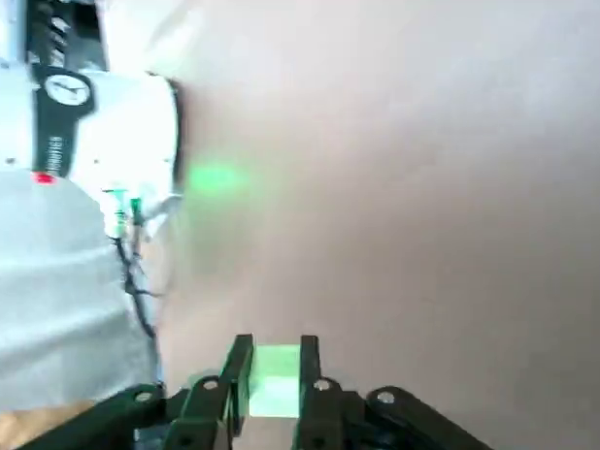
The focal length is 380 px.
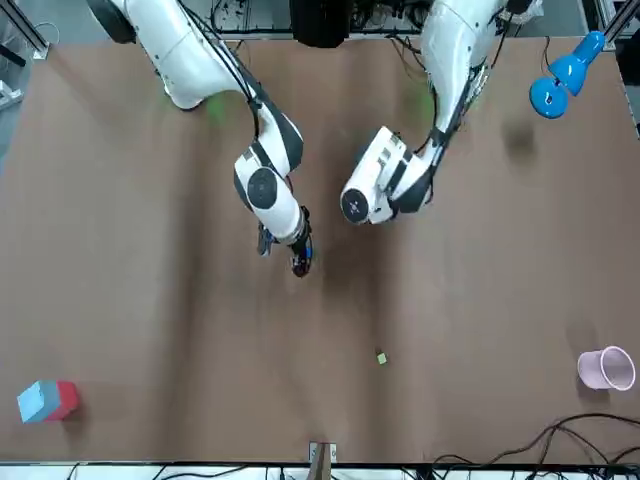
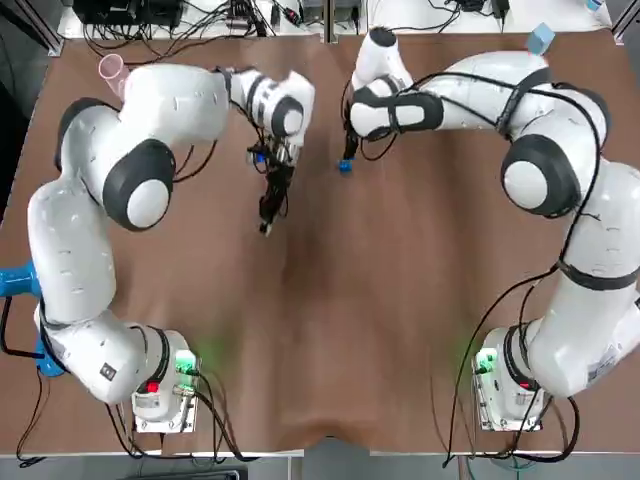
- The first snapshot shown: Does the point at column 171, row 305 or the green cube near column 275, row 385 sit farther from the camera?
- The point at column 171, row 305 is the farther one.
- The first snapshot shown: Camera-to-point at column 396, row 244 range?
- Roughly 22.2 cm from the viewpoint.
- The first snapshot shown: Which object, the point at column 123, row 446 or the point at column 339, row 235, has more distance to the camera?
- The point at column 339, row 235.
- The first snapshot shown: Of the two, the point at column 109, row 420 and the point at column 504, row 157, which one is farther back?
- The point at column 504, row 157 lies farther out.
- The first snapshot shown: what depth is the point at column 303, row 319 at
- Roughly 29.1 cm from the viewpoint.
